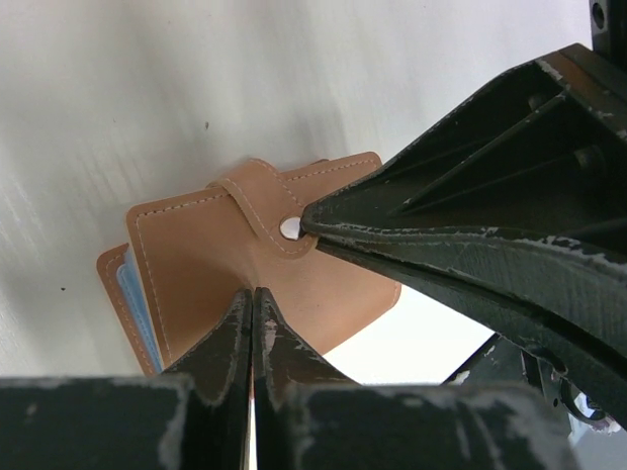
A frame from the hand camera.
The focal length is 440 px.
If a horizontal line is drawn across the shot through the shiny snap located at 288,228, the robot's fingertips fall below it.
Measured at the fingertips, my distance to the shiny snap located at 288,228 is 0.027 metres.
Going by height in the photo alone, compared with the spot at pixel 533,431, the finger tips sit higher.
